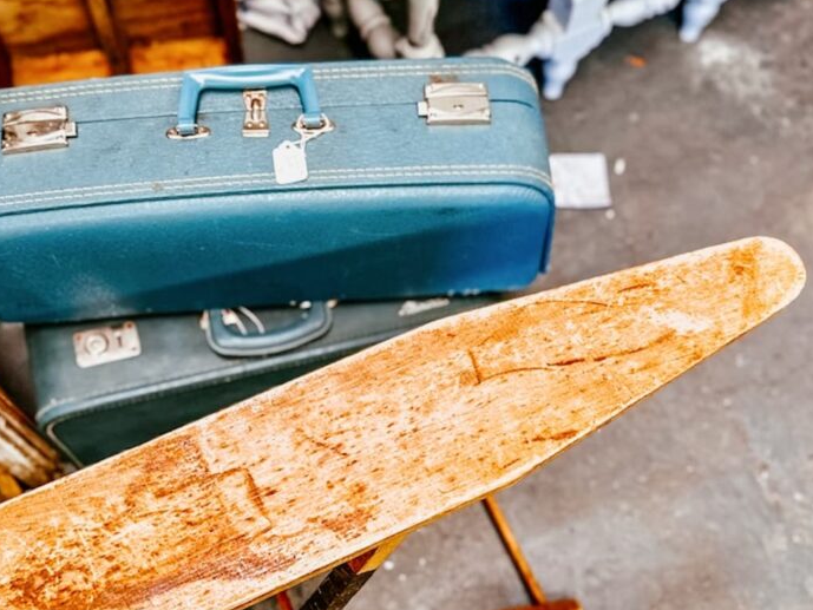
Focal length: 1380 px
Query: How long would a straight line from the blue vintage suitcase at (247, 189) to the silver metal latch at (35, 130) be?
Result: Approx. 18.8cm
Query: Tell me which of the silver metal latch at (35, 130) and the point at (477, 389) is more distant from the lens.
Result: The silver metal latch at (35, 130)
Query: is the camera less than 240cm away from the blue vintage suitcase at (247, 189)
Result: Yes
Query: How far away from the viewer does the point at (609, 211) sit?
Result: Approx. 165.1cm
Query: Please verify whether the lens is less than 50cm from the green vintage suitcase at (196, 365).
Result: No
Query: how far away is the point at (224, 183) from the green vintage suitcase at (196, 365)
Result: Approx. 19.9cm
